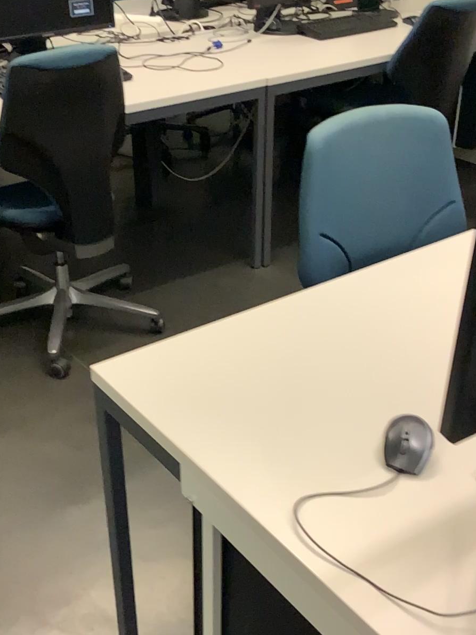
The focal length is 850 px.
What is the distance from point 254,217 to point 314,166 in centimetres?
147

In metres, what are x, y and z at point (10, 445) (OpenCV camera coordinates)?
(-0.63, 0.36, 2.35)

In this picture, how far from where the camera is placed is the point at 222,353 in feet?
4.53

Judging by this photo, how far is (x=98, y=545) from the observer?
2.02 meters

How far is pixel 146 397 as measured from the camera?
1.28 meters

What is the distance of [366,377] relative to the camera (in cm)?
132

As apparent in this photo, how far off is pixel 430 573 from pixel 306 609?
0.15 meters

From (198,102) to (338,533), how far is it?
2.08 meters

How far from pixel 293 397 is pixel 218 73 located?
2.06 metres

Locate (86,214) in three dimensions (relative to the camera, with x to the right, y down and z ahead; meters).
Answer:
(-0.46, -0.31, 2.58)

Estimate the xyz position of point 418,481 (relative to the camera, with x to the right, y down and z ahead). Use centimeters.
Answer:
(24, 21, 111)

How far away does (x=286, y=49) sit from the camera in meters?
3.37

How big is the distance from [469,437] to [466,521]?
7.0 inches

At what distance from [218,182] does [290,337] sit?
2.80 meters

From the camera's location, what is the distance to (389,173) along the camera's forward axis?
1825mm

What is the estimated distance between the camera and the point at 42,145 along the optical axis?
2.44 m

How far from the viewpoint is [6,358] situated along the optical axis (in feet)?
9.05

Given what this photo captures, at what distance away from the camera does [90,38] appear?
10.5 feet
